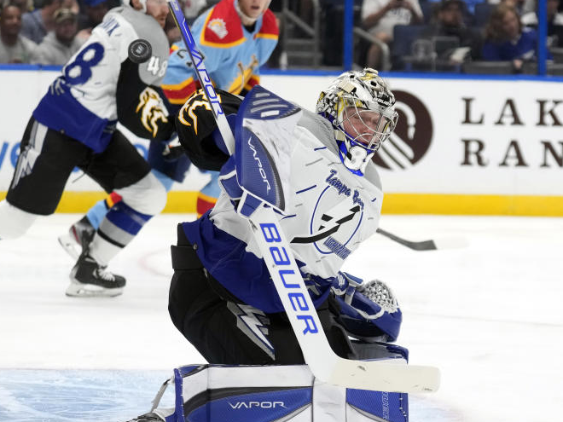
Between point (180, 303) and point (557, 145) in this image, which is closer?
point (180, 303)

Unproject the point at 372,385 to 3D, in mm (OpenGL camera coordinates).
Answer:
(177, -341, -4680)

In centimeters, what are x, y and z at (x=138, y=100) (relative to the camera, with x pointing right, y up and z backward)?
(-50, 38, -830)

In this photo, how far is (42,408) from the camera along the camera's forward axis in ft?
18.1

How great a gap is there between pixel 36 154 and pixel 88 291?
33.5 inches

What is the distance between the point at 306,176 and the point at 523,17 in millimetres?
9794

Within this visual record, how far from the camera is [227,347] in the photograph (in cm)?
513

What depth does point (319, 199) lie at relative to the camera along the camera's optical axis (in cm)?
489

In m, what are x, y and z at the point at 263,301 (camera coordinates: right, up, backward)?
(-0.04, -0.19, -5.06)

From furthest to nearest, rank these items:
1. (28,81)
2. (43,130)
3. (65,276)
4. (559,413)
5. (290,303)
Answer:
(28,81) > (65,276) > (43,130) > (559,413) > (290,303)

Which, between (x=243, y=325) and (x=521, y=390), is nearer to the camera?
(x=243, y=325)

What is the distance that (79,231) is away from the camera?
9265mm

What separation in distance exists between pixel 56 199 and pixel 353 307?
2.89 m

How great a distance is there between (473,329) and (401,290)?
59.7 inches

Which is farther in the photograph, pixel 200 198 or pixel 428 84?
pixel 428 84

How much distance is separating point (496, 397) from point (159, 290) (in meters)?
3.29

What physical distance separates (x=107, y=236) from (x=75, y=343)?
1.72 metres

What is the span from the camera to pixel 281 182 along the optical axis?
4766 millimetres

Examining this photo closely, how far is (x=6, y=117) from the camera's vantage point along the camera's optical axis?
518 inches

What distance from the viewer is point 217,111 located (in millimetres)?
4947

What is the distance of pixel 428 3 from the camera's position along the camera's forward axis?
46.7 ft

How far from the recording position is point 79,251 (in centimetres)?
951

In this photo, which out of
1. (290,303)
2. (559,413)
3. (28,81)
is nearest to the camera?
(290,303)
